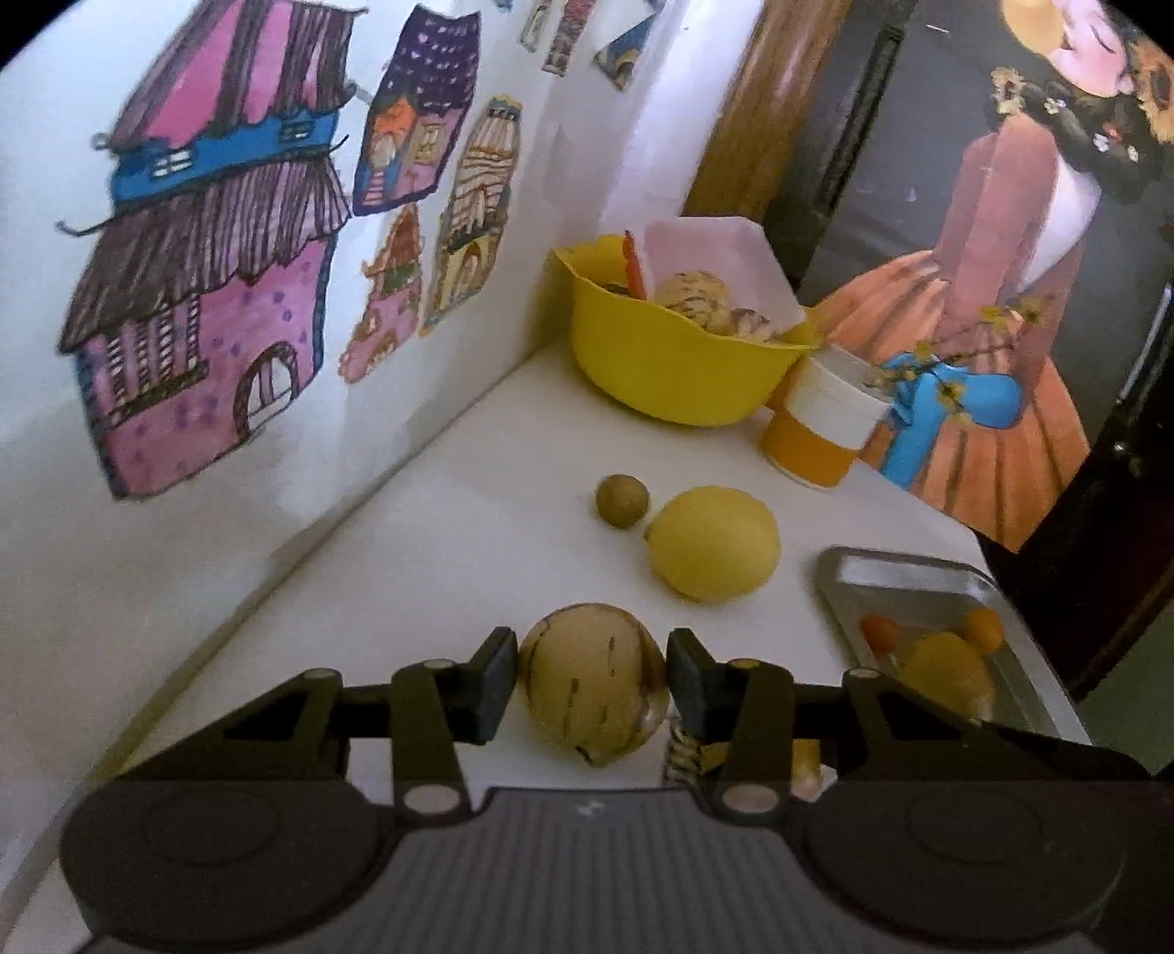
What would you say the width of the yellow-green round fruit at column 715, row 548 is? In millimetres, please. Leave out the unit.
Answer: 61
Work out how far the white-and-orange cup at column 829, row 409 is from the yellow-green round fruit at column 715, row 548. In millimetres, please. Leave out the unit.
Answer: 212
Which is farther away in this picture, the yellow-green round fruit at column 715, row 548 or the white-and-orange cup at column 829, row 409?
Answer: white-and-orange cup
